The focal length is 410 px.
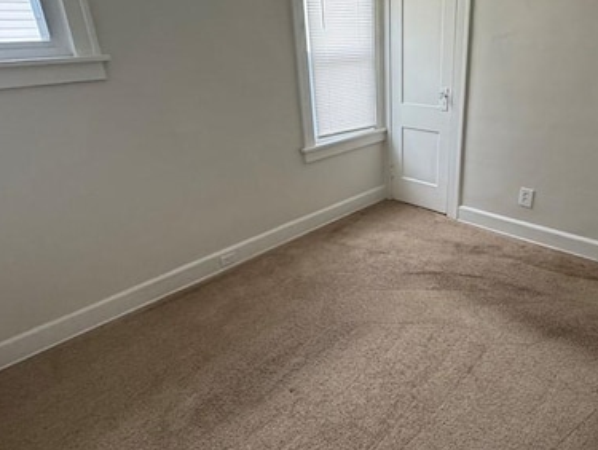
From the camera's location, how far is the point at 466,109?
2.79 metres

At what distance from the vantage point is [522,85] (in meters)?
2.43

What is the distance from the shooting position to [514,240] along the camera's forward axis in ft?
9.14

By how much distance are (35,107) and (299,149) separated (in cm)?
152

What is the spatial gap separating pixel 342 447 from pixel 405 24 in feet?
9.25

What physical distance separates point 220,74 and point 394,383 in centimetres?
191

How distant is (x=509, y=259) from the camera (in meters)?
2.56

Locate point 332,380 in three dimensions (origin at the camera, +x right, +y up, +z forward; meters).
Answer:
(0.17, -0.68, 1.84)

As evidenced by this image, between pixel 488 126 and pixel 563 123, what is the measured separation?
499 millimetres

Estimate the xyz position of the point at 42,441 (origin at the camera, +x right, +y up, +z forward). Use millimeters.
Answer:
(-953, -812, 1775)

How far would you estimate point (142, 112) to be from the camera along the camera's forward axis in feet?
7.34

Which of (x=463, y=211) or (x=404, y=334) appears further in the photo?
(x=463, y=211)

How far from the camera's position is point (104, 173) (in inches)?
87.5

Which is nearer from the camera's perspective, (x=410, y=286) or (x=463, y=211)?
(x=410, y=286)

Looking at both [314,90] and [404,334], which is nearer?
[404,334]

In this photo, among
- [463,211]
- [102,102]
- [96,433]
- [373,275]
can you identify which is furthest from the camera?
[463,211]

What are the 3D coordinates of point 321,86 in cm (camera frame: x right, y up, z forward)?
(19, 103, 293)

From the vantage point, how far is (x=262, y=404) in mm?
1779

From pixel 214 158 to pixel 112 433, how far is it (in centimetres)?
147

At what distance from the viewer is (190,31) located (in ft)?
7.38

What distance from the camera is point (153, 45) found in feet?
7.12

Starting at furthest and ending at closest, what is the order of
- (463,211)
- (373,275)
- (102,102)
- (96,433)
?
(463,211) > (373,275) > (102,102) > (96,433)

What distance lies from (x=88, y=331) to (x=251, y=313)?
84cm
